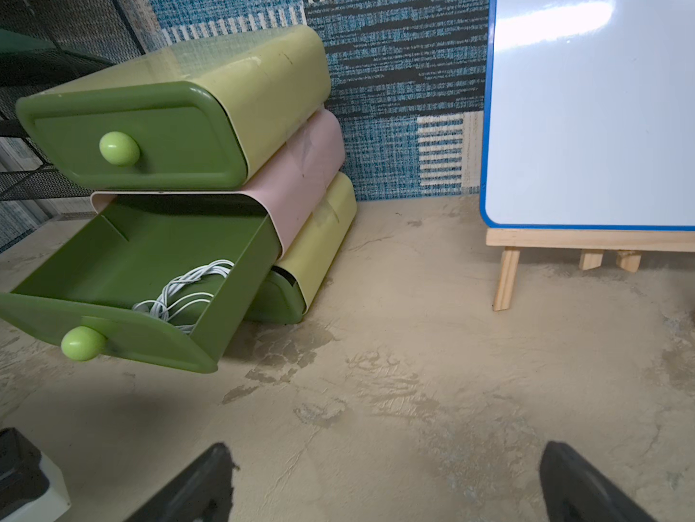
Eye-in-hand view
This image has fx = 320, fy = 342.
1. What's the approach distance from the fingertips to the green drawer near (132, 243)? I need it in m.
0.271 m
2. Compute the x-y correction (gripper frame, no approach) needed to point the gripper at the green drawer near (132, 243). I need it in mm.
left by 287 mm; down by 39 mm
